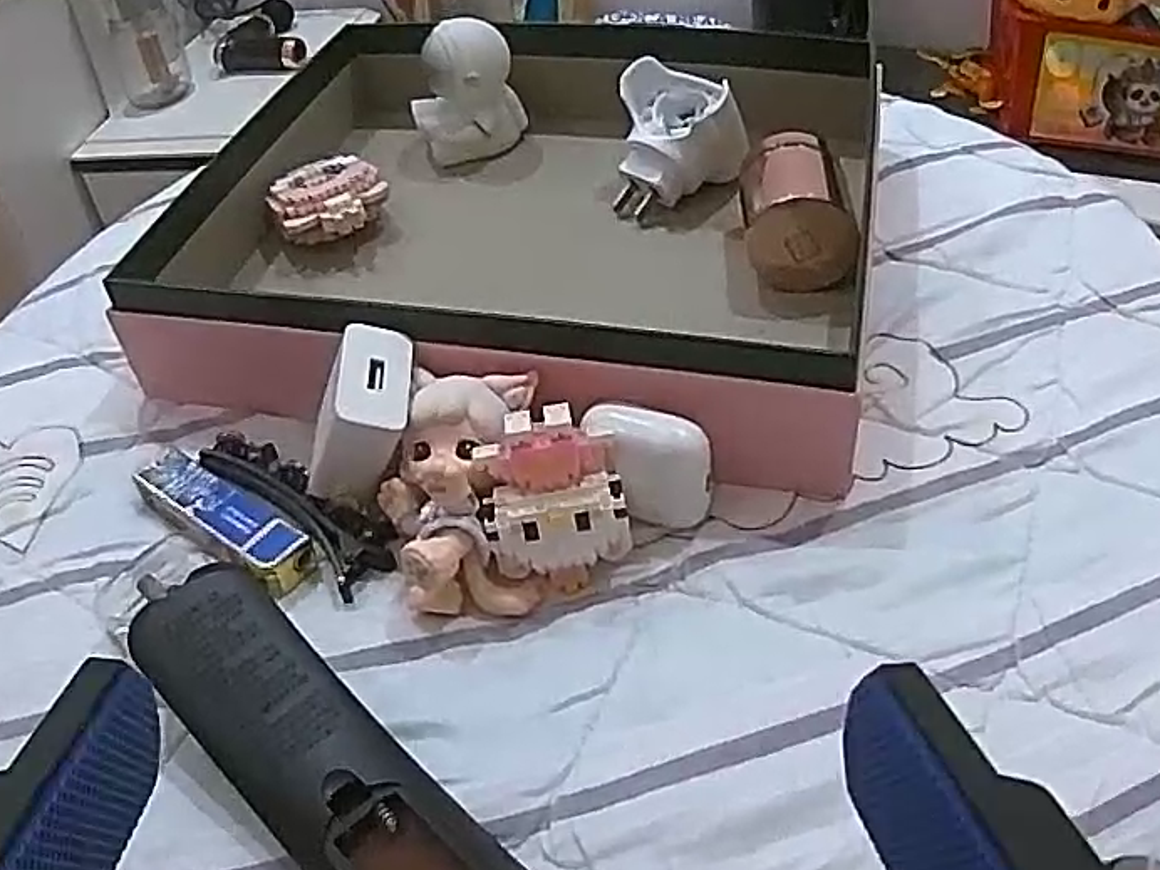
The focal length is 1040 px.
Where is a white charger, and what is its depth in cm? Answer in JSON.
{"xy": [361, 408], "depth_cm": 32.2}
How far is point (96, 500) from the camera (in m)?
0.376
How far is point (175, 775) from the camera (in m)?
0.287
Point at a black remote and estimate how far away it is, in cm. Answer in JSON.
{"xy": [332, 776], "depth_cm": 25.9}
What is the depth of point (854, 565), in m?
0.310
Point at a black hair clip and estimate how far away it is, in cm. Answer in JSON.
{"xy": [302, 497], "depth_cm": 35.7}
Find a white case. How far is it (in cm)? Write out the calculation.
Position in the image: (659, 466)
Endpoints: (645, 408), (645, 522)
Size in the image = 522 - 408 = 114 px
Actual size ~ 3.7 cm
Depth = focal length * actual size / size in the image = 1040 * 3.7 / 114 = 33.8 cm
